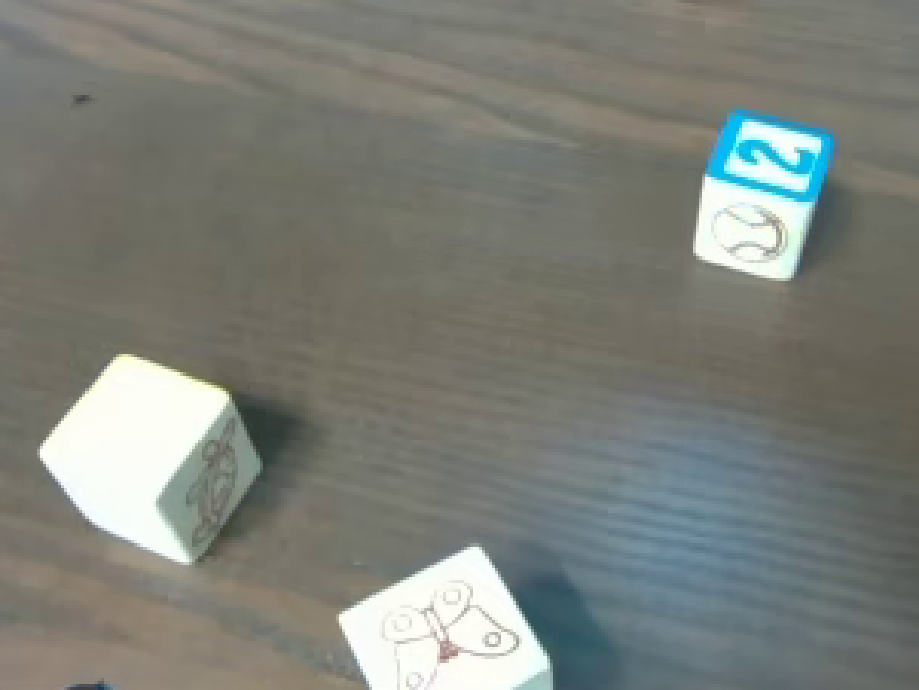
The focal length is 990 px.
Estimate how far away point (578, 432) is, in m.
0.24
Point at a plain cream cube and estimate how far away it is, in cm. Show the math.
Position in the image: (154, 453)
Opposite edges: (79, 397), (231, 511)
Size in pixels = sqrt((231 - 79)**2 + (511 - 397)**2) = 190 px
True size ~ 4.0 cm
Depth = focal length * true size / size in pixels = 990 * 4.0 / 190 = 20.8 cm
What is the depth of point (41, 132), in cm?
30.3
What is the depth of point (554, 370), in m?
0.26
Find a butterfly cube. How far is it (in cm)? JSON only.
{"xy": [447, 660], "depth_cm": 18.1}
